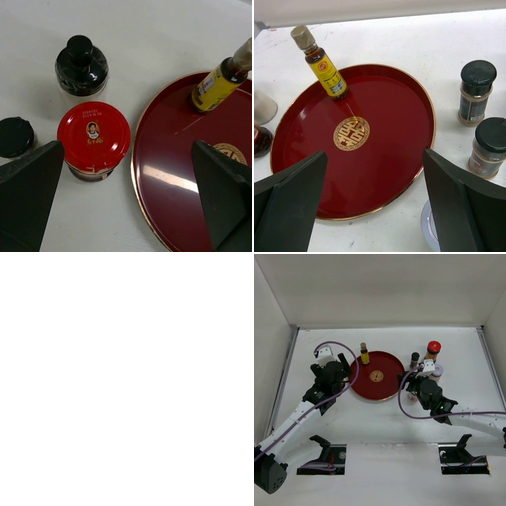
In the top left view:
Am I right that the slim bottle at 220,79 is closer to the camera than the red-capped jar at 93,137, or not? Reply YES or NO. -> NO
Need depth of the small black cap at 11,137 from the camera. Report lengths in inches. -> About 9.6 in
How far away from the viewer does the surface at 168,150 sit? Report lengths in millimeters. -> About 370 mm
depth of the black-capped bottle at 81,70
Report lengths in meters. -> About 0.263 m
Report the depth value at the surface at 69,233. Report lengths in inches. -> About 12.7 in
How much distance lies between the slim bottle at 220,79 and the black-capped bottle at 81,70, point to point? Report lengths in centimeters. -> About 17.3 cm
